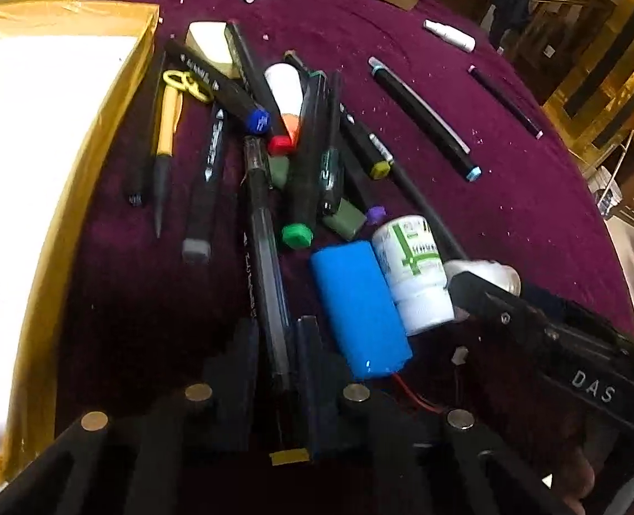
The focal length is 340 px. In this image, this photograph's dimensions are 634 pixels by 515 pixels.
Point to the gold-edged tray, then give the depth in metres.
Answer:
(82, 185), 0.121 metres

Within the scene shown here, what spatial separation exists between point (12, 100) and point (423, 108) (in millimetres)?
344

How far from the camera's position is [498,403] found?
0.585ft

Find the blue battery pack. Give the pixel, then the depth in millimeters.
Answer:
(360, 313), 159 millimeters

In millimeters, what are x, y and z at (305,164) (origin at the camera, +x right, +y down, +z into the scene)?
(-6, -51, 184)

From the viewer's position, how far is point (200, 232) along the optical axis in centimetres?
14.9

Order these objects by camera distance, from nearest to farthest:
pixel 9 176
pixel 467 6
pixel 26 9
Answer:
pixel 9 176, pixel 26 9, pixel 467 6

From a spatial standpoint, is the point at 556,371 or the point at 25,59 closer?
the point at 556,371

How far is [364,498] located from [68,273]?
16.6 cm

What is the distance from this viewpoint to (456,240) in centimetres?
22.1

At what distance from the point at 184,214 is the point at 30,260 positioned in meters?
0.09

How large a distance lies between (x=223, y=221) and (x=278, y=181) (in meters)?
0.04

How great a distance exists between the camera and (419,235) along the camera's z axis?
0.568 ft

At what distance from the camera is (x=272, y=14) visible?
323 mm

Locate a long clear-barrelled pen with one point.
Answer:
(263, 229)

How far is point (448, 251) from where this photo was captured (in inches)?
8.64

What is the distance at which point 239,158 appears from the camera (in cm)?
19.8

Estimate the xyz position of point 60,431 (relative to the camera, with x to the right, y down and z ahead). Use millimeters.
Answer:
(-102, 75, 98)

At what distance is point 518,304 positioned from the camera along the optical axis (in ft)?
0.46

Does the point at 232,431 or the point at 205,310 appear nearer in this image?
the point at 232,431
